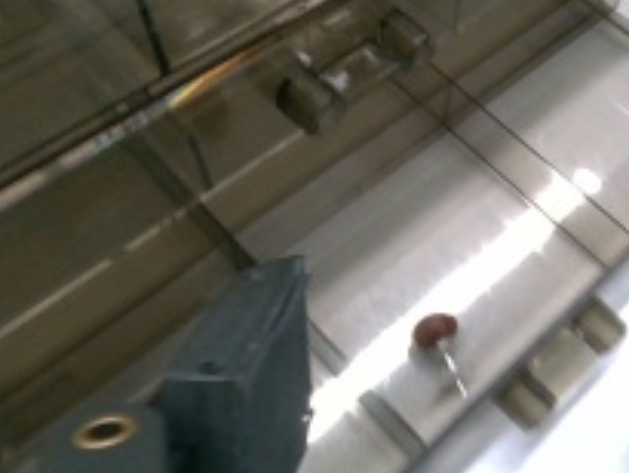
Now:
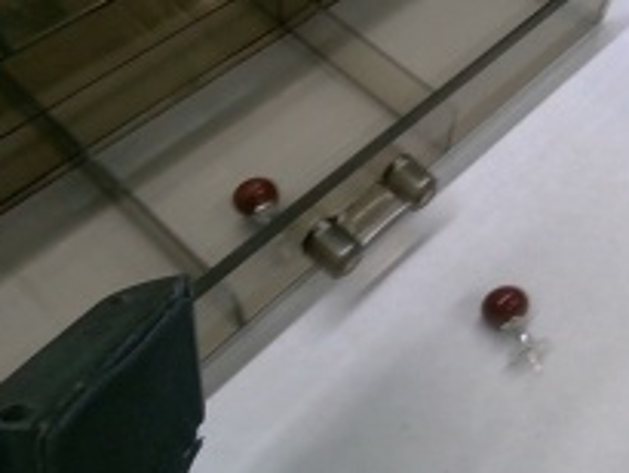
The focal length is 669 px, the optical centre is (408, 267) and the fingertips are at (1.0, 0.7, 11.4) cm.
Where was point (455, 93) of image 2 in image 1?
out of view
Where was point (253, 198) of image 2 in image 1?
[434, 335]
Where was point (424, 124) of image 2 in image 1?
[619, 269]
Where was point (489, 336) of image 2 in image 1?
out of view
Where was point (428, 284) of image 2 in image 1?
[604, 425]
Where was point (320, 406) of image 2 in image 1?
out of view
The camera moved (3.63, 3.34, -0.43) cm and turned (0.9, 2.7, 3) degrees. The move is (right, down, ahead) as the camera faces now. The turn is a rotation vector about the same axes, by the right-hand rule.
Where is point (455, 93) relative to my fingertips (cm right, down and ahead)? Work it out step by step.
Same point in image 1: out of view, so can't triangulate
Depth by eye ≈ 15.6 cm
Right of the camera = (x − centre x) × depth ÷ focal length = (455 − 408) × 15.6 ÷ 669 = 1.1 cm
Down from the camera = (y − centre y) × depth ÷ focal length = (93 − 267) × 15.6 ÷ 669 = -4.1 cm
Offset = (right, down, depth) − fingertips = (1.1, -4.1, 15.6) − (1.0, 0.7, 11.4) = (0.1, -4.8, 4.2) cm
If I closed now, would that point be between the fingertips? no
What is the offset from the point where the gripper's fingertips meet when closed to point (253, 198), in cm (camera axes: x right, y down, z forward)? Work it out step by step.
Same point in image 1: (434, 335)
Lens distortion: small
With the camera's turn undone = (434, 335) rotated by (-0.9, -2.7, -3) degrees = (406, 345)
Disparity in x = 406 − 253 = 153 px
Pixels from centre = 406 − 408 = -2 px
Depth = (focal length × move right − pixels from centre × move ahead) ÷ disparity = (669 × 3.63 − (-2) × (-0.43)) ÷ 153 = (2428.47 − 0.86) ÷ 153 = 2427.61 ÷ 153 = 15.9 cm
Right of the camera = (x − centre x) × depth ÷ focal length = (253 − 408) × 15.9 ÷ 669 = -3.7 cm
Down from the camera = (y − centre y) × depth ÷ focal length = (198 − 267) × 15.9 ÷ 669 = -1.6 cm
Offset = (right, down, depth) − fingertips = (-3.7, -1.6, 15.9) − (1.0, 0.7, 11.4) = (-4.7, -2.3, 4.5) cm
If I closed now, would that point be between the fingertips? no
